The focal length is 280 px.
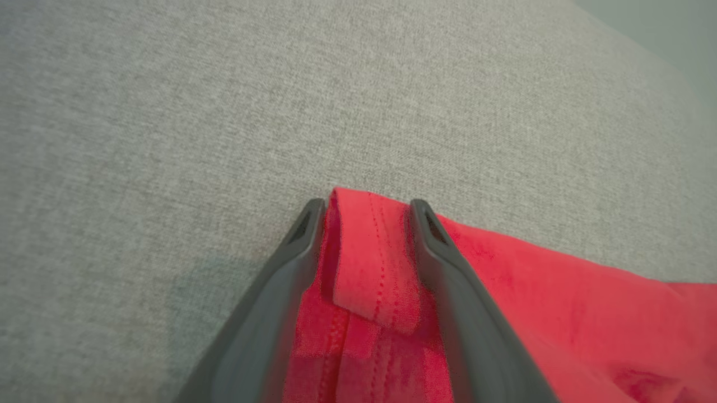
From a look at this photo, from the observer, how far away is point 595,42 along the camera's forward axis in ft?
0.642

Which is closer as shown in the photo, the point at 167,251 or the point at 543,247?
the point at 167,251

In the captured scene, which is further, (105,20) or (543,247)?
(543,247)

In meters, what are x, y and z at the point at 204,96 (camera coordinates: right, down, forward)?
(-0.056, -0.035, 0.099)

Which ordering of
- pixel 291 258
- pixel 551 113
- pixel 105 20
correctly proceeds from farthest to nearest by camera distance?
pixel 551 113 → pixel 105 20 → pixel 291 258

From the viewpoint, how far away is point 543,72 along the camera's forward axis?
0.159 meters

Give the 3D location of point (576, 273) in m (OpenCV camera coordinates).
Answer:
(0.095, 0.036, 0.117)

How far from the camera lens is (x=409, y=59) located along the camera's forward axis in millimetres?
130

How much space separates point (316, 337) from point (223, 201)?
0.174 ft

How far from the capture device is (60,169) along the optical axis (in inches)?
3.20

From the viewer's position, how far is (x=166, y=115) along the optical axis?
93 millimetres

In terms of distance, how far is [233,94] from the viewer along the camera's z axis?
0.102m

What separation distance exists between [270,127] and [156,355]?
0.265 ft

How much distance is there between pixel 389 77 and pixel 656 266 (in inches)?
6.93

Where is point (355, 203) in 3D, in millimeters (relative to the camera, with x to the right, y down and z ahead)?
(-1, 4, 96)

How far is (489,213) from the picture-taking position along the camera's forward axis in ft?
0.389

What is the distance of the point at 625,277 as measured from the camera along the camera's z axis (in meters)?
0.126

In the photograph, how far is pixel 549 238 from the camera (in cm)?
12.5

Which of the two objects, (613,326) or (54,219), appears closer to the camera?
(54,219)

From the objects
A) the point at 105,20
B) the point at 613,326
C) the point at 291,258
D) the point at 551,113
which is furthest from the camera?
the point at 551,113

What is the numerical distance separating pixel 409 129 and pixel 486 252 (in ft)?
0.195

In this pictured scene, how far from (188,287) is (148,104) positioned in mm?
64

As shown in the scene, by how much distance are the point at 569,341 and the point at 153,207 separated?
164 mm
